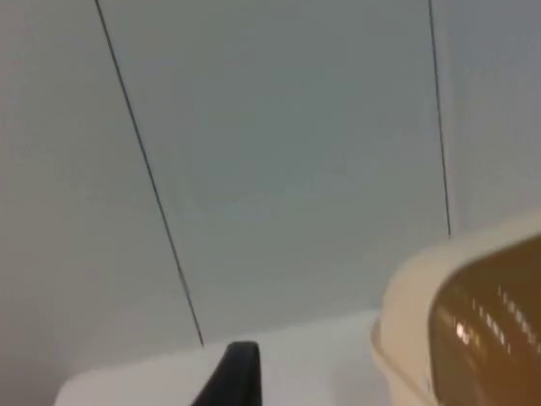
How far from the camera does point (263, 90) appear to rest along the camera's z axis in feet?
2.495

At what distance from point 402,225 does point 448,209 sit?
7.0cm

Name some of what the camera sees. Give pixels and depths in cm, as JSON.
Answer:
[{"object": "amber lid", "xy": [501, 332], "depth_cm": 48.3}]

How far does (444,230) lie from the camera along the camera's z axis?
872 millimetres

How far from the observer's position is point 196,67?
2.431ft

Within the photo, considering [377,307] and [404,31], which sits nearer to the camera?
[404,31]

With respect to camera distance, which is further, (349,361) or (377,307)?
(377,307)

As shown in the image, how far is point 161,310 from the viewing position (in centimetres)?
87.0

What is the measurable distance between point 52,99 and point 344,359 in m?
0.507

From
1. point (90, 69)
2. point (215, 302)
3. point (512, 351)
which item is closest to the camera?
point (512, 351)

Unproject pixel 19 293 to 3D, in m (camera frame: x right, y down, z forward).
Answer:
(-0.350, 0.127, 0.832)

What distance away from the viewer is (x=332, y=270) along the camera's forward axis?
0.877m

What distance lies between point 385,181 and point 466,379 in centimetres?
37.9

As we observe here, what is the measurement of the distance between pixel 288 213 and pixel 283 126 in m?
0.126

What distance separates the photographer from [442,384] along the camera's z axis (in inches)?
20.41

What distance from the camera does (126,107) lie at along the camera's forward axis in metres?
0.749

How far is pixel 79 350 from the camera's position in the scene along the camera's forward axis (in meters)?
0.880

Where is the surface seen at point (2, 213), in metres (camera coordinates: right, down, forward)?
(-0.351, 0.014, 0.784)
